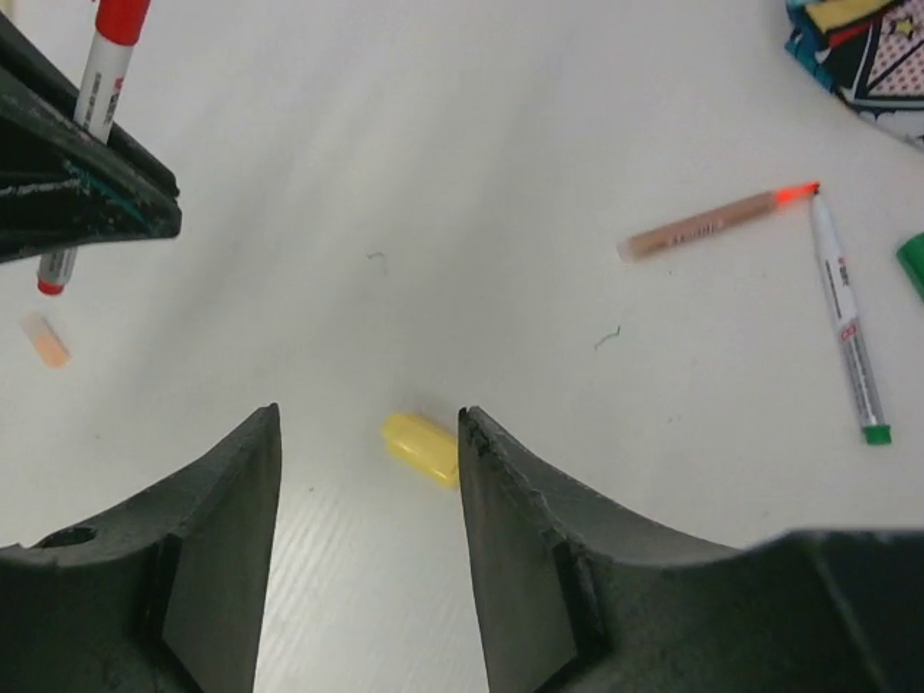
If the green cap located at (920, 256) tows the orange pen located at (745, 210) behind it, which way is the pair heading in the image, left or right?
(A) right
(B) left
A

Would it be wrong to deny that the green cap located at (920, 256) is to the right of the orange pen located at (745, 210), from the camera's perspective?
(A) yes
(B) no
A

